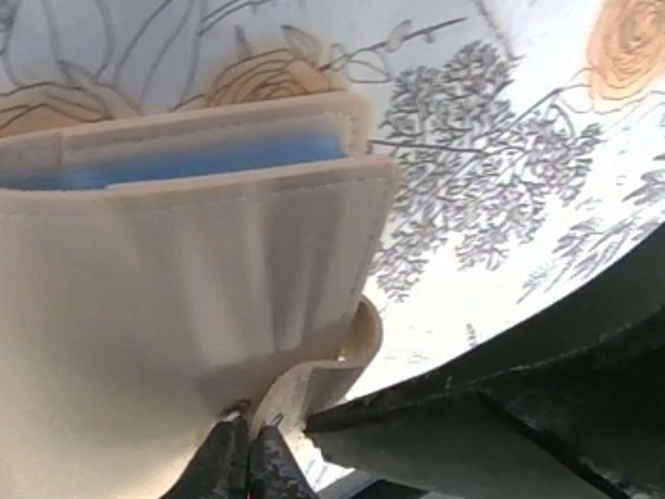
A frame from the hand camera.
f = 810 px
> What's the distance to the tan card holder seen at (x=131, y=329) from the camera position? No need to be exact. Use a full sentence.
From where the picture was taken, the tan card holder seen at (x=131, y=329) is about 121 millimetres away.
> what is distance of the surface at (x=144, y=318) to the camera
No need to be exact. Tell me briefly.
The surface at (x=144, y=318) is at a depth of 121 millimetres.
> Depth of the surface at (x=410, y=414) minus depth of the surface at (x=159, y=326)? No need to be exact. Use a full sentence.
The surface at (x=410, y=414) is more remote from the camera than the surface at (x=159, y=326) by 20 millimetres.
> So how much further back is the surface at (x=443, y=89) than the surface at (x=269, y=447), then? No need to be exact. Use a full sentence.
In this image, the surface at (x=443, y=89) is behind the surface at (x=269, y=447) by roughly 40 millimetres.
